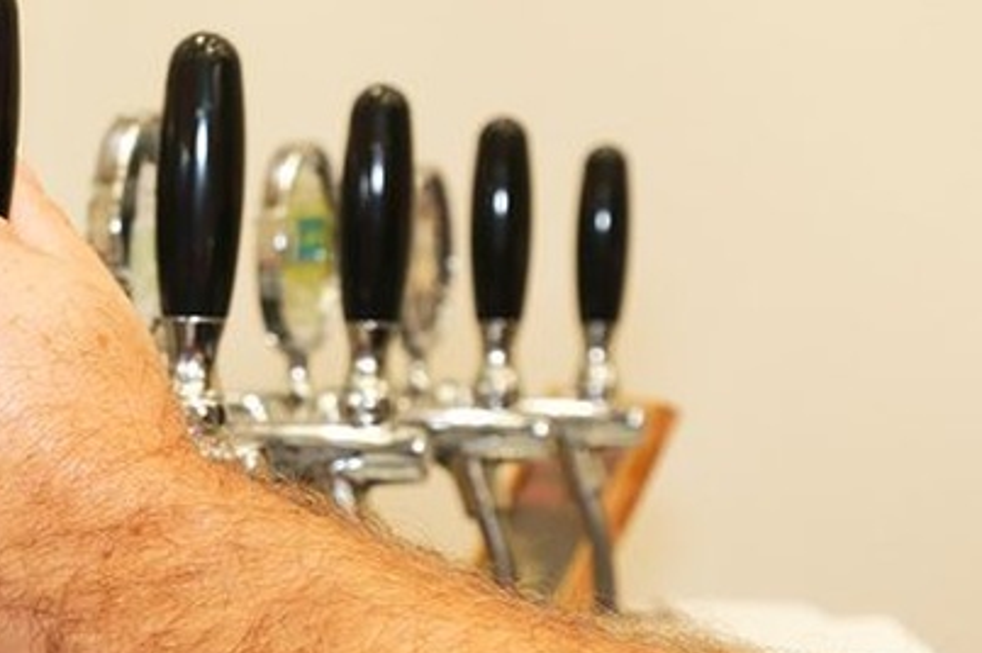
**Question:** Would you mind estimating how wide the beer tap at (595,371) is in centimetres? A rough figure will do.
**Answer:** The beer tap at (595,371): about 5 centimetres.

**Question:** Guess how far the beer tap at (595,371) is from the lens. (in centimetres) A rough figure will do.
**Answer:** 214 centimetres.

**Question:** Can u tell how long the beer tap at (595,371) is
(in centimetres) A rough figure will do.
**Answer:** I'd guess 22 centimetres.

